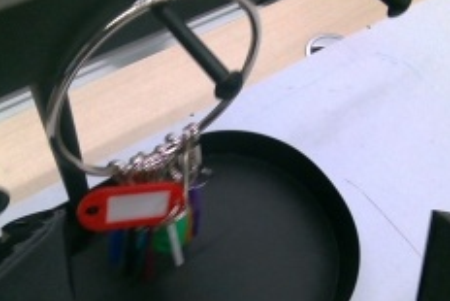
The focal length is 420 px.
Length of the red tag seen at (119,206)? (Unit: m) Use a full sentence.

End to end, the red tag seen at (119,206) spans about 0.047 metres.

